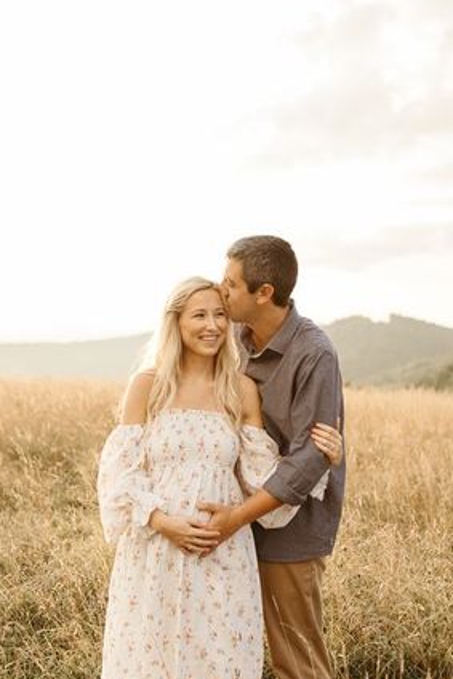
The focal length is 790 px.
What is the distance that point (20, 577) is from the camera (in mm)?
4975

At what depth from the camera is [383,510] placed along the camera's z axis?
6.11 meters

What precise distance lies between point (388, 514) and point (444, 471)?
97cm

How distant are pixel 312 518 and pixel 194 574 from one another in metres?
0.53

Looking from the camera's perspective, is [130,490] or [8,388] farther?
[8,388]

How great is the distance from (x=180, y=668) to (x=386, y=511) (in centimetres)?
359

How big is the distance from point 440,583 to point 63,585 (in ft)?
7.15

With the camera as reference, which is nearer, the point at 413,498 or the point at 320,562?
the point at 320,562

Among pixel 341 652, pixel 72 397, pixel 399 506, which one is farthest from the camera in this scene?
pixel 72 397

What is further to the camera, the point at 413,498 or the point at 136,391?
the point at 413,498

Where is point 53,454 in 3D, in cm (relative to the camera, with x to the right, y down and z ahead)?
(-175, 116, 787)

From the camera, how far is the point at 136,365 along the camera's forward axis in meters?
3.24

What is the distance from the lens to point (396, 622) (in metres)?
4.03

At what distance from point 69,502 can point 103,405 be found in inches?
114

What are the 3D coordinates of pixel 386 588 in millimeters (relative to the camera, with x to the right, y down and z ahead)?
(868, 1355, 4286)

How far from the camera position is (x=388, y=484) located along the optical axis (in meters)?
6.41

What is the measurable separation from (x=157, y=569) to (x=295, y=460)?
2.11 feet

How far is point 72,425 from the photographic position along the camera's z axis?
8717 mm

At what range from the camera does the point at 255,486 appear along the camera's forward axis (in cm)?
298

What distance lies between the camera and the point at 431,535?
5492mm

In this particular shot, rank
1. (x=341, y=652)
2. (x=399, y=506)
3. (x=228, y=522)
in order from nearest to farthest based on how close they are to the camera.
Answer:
(x=228, y=522), (x=341, y=652), (x=399, y=506)

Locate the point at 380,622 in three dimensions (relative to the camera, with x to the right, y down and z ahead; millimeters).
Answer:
(787, 1452, 4043)

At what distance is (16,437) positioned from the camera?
802 cm
